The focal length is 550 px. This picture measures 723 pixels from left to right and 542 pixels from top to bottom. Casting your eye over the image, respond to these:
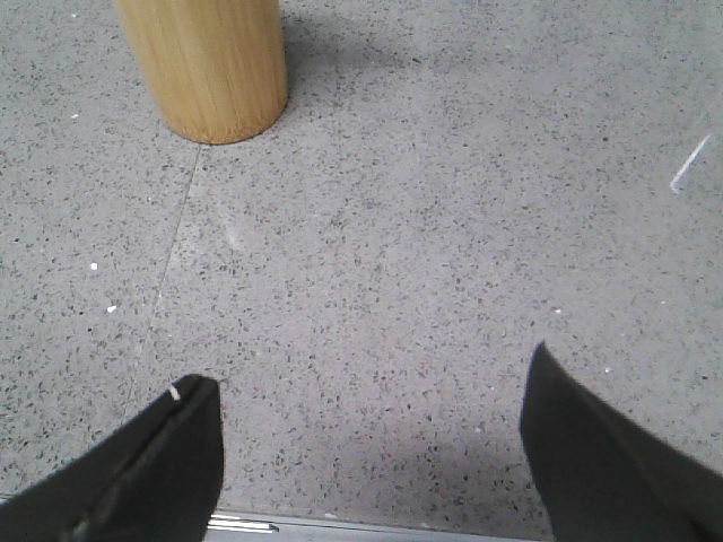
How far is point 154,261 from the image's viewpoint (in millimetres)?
291

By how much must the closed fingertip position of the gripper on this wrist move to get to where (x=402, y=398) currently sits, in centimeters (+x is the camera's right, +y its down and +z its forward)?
(1.8, 3.3, 14.1)

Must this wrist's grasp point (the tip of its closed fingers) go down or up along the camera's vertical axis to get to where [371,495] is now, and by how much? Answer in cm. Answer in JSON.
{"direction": "down", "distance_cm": 6.9}

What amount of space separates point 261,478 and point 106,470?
0.573 feet

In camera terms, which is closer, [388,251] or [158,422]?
[158,422]

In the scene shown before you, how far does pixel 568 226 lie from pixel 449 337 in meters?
0.095

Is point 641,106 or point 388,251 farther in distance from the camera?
point 641,106

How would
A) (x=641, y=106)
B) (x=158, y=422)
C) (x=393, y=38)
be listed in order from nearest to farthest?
(x=158, y=422)
(x=641, y=106)
(x=393, y=38)

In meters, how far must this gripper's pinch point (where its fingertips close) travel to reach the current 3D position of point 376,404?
0.144

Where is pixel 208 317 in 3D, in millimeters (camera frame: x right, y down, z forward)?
(-74, 30, 276)

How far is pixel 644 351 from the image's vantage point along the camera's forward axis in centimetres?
26.9

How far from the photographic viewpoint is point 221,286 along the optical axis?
284 mm

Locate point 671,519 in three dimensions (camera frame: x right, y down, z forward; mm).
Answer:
(36, 30, 63)

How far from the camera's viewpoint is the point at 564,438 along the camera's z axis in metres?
0.094

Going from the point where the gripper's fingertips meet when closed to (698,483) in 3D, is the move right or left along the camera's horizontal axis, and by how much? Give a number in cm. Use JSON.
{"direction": "right", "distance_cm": 4.0}

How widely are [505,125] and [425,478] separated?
0.686 ft

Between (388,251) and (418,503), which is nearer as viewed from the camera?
(418,503)

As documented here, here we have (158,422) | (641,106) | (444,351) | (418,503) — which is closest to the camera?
(158,422)

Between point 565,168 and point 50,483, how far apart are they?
1.004 feet

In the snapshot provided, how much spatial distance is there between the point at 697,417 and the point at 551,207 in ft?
0.406

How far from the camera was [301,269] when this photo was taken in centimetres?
28.9

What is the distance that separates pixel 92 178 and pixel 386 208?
0.547 feet

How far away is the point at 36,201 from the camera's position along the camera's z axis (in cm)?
30.8

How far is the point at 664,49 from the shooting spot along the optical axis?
14.66 inches

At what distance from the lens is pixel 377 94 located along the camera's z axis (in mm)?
350

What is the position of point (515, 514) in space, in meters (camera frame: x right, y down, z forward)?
(0.066, 0.107, 0.234)

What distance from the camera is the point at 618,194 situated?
1.030 ft
